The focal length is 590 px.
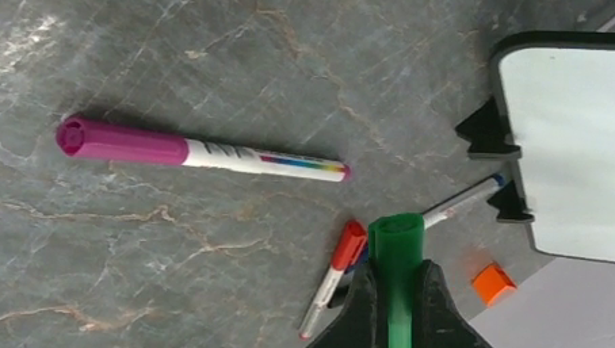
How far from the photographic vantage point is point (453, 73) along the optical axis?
0.294m

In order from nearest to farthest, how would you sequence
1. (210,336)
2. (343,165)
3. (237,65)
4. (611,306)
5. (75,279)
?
(237,65), (75,279), (343,165), (210,336), (611,306)

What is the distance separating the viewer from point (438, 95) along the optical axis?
301mm

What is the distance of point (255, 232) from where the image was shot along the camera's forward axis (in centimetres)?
31.2

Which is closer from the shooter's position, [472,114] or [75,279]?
[75,279]

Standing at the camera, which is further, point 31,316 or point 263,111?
point 31,316

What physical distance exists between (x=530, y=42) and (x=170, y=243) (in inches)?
7.18

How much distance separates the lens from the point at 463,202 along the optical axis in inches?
16.53

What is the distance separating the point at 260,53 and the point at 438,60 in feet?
0.324

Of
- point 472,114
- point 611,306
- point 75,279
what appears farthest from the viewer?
point 611,306

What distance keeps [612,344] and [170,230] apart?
0.759 meters

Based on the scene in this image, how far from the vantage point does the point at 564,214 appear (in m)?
0.443

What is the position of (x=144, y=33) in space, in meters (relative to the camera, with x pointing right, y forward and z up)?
(-0.047, 0.189, 0.042)

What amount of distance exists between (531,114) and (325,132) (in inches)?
4.30

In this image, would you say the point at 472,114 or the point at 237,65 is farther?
the point at 472,114

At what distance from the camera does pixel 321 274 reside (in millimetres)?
399

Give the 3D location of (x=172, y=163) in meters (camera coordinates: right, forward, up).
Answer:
(-0.047, 0.222, 0.004)

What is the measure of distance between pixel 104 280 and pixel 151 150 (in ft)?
0.307

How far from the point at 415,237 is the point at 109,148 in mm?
113

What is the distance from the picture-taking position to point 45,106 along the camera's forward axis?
0.192 metres

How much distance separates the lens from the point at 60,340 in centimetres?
29.4

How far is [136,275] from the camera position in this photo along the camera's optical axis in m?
0.286

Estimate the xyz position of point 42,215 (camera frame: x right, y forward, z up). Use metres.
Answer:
(-0.092, 0.227, -0.015)
